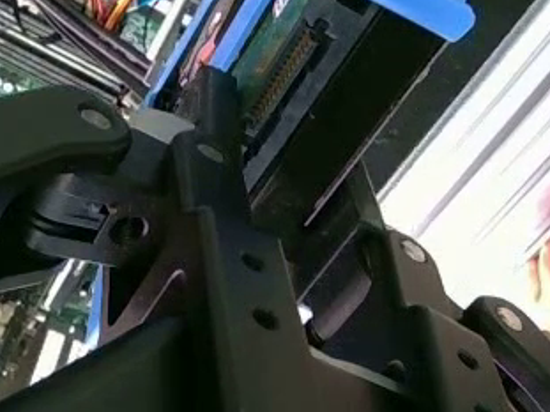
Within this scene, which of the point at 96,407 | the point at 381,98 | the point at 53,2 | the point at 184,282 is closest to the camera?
the point at 96,407

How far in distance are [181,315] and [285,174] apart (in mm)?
54

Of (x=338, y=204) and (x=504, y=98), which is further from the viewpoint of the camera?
(x=504, y=98)

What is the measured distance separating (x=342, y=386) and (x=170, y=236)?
32 mm

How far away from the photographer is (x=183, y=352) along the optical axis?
3.19 inches

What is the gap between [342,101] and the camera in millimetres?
127

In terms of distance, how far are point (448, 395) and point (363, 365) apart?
2.6 centimetres

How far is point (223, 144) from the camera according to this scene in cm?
11.7

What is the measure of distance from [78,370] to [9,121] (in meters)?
0.041

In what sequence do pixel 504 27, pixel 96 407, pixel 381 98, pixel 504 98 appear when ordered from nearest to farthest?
pixel 96 407 < pixel 381 98 < pixel 504 27 < pixel 504 98

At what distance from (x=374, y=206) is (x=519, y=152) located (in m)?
0.367

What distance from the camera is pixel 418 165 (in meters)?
0.478

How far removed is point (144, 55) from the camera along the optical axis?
341 mm

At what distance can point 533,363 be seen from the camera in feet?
0.370

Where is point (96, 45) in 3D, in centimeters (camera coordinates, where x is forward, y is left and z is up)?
(33.5, 8.8, 7.9)

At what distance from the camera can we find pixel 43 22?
0.387 metres

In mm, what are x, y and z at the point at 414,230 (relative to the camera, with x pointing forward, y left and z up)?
(506, -97, -17)

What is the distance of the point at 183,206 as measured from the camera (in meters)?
0.099

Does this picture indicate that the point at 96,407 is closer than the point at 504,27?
Yes

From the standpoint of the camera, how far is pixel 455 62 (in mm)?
251

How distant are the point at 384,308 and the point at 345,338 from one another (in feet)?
0.044

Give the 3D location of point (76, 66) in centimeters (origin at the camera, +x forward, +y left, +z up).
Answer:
(40.6, 11.8, 8.3)

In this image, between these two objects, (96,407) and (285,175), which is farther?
(285,175)
